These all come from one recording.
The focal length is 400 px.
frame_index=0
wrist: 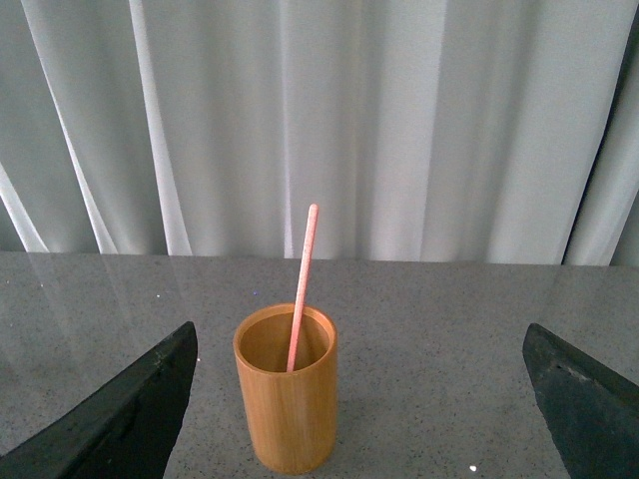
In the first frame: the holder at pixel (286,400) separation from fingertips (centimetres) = 22
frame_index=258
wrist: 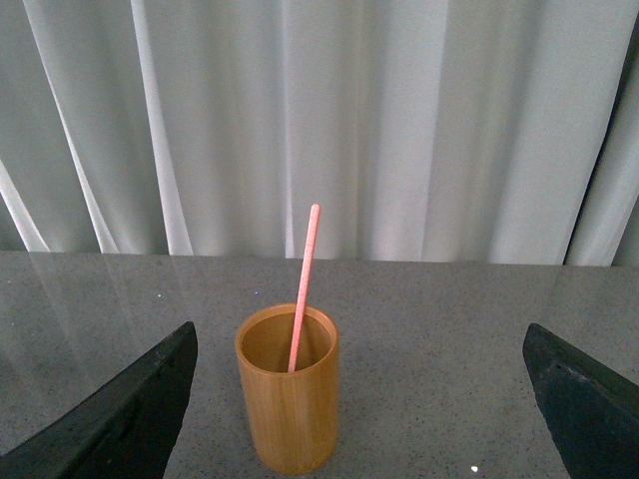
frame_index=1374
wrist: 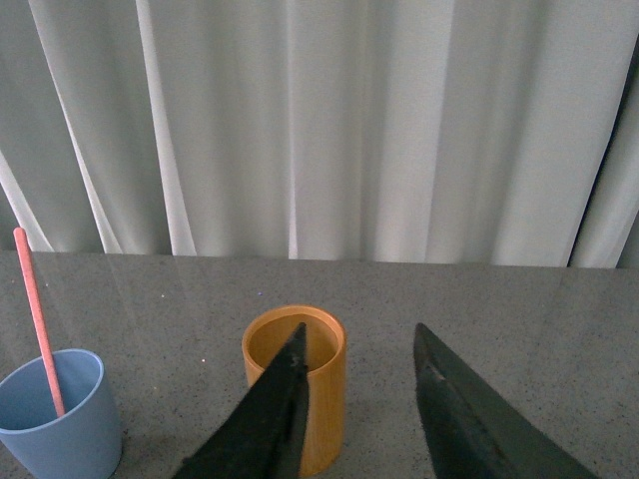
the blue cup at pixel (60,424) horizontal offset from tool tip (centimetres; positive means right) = -19
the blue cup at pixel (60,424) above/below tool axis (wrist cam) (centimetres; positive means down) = 18
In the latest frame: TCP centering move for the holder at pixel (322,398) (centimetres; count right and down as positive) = (-1, 18)
